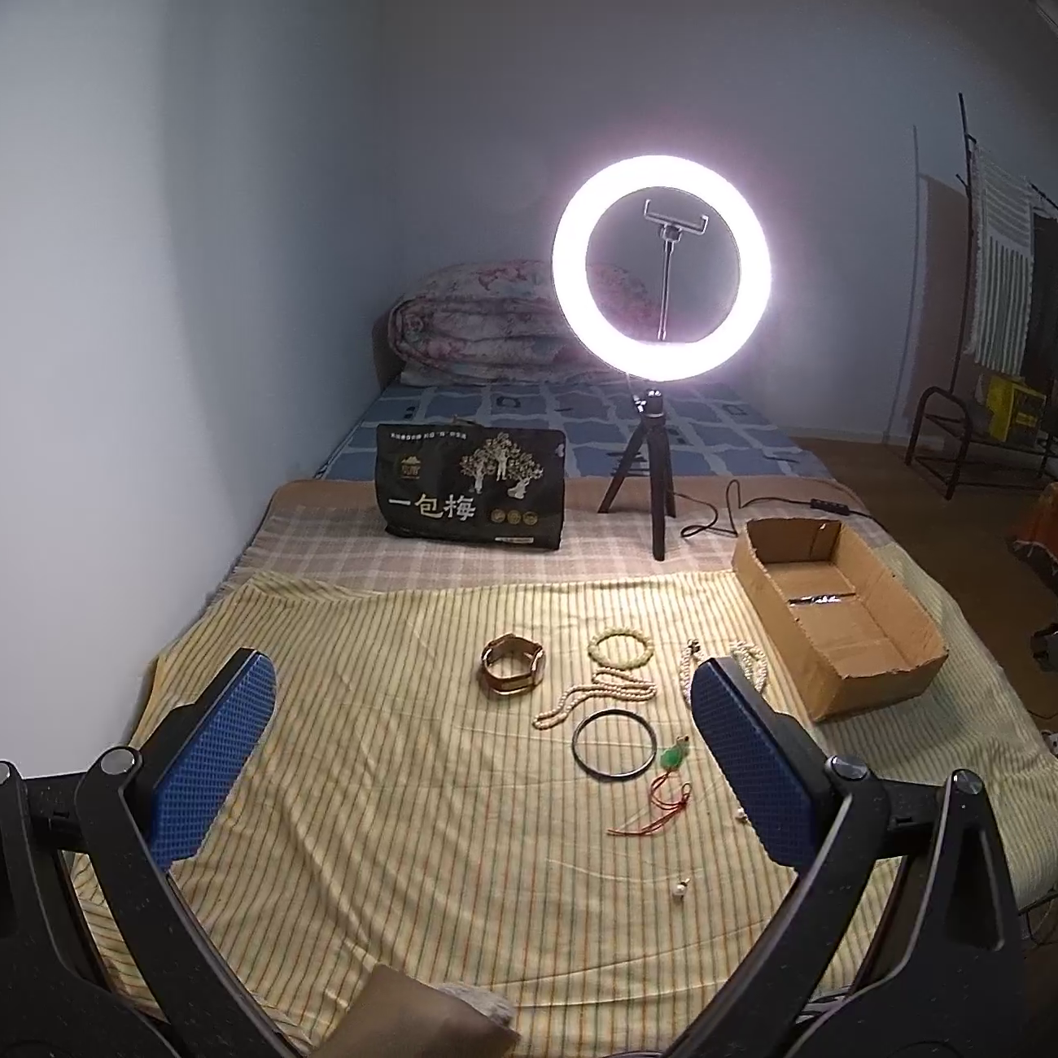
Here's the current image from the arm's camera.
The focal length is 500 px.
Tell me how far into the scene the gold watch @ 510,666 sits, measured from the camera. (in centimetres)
45.5 cm
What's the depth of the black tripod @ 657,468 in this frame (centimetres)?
59.1 cm
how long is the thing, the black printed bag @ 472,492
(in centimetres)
24.1 cm
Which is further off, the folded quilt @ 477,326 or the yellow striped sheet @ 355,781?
The folded quilt
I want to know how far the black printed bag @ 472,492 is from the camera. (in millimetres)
613 mm
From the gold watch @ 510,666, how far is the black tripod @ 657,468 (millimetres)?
308 mm
